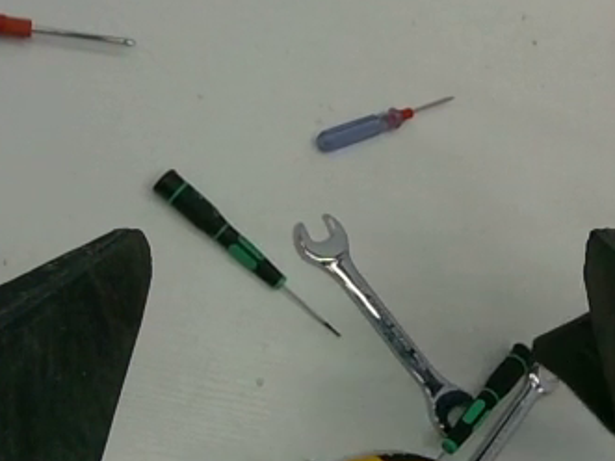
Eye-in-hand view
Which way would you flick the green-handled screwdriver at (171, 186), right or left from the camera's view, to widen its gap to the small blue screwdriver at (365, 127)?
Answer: left
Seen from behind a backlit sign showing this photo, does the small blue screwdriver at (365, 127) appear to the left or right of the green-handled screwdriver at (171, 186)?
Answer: left
